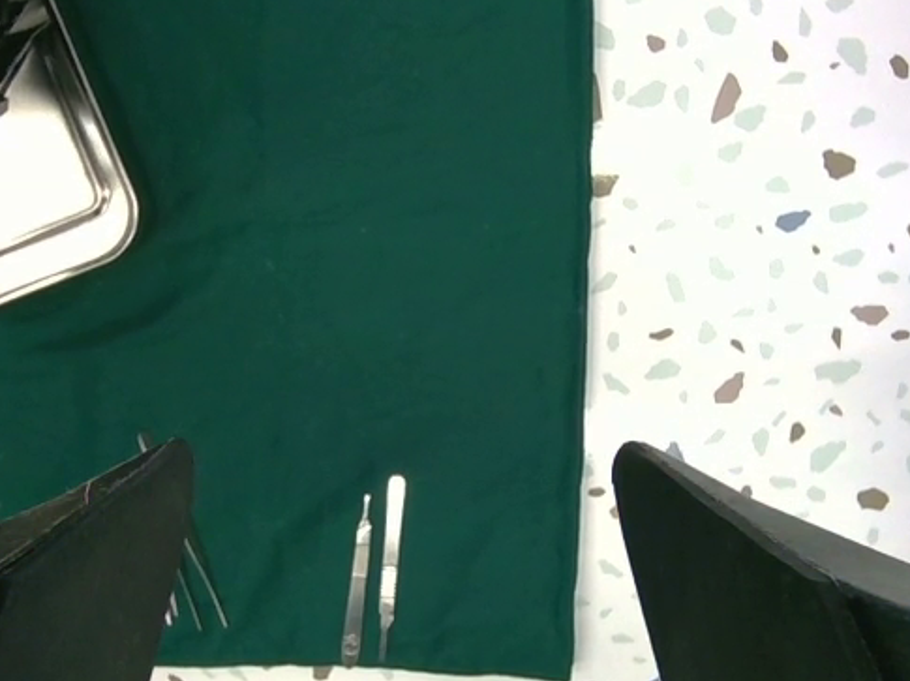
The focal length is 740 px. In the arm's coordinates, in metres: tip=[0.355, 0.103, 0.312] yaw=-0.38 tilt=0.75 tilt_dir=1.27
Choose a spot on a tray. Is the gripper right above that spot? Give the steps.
Tray: pixel (29, 209)
Going straight down, the gripper lands at: (443, 333)
Gap right in the picture ≈ -0.252 m
Gap up in the picture ≈ 0.076 m
Picture right, in the arm's axes = (cos(yaw), sin(yaw)) = (cos(-0.38), sin(-0.38)) = (0.929, -0.371)
Picture up, in the arm's axes = (-sin(yaw), cos(yaw)) = (0.371, 0.929)
Move = gap right × picture right + gap up × picture up = -0.252 × (0.929, -0.371) + 0.076 × (0.371, 0.929) = (-0.206, 0.164) m
Target = tip + move = (0.355, 0.103) + (-0.206, 0.164) = (0.149, 0.267) m
Length of the move = √((-0.206)² + 0.164²) = 0.263 m
Lined up (within 0.02 m)? 0.263 ≥ 0.02, so no
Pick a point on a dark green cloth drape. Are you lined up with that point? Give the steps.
Dark green cloth drape: pixel (346, 94)
Going straight down, the gripper lands at: (443, 333)
Gap right in the picture ≈ -0.055 m
Gap up in the picture ≈ 0.138 m
Picture right, in the arm's axes = (cos(yaw), sin(yaw)) = (cos(-0.38), sin(-0.38)) = (0.929, -0.371)
Picture up, in the arm's axes = (-sin(yaw), cos(yaw)) = (0.371, 0.929)
Move = gap right × picture right + gap up × picture up = -0.055 × (0.929, -0.371) + 0.138 × (0.371, 0.929) = (0.000, 0.149) m
Target = tip + move = (0.355, 0.103) + (0.000, 0.149) = (0.355, 0.252) m
Length of the move = √(0.000² + 0.149²) = 0.149 m
Lined up (within 0.02 m)? 0.149 ≥ 0.02, so no
